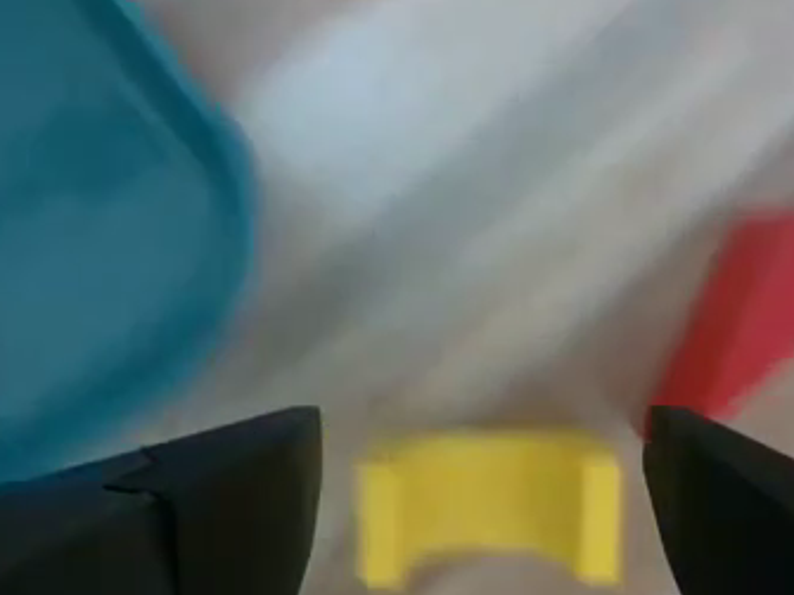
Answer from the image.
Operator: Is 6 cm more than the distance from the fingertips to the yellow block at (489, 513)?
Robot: no
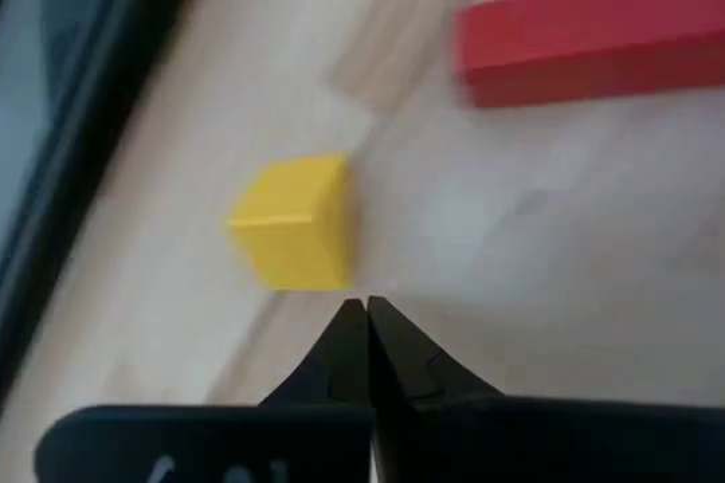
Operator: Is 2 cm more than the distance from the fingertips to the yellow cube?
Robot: no
